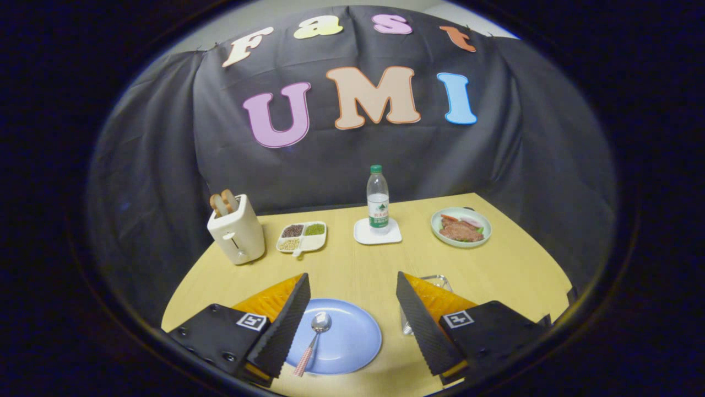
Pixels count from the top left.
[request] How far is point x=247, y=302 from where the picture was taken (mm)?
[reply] about 80 millimeters
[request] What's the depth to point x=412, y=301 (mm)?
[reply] about 99 millimeters
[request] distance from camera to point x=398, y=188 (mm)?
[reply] about 790 millimeters
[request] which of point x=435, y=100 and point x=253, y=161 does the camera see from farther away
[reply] point x=253, y=161
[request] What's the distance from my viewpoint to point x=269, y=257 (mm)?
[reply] about 488 millimeters
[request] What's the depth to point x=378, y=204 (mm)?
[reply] about 490 millimeters
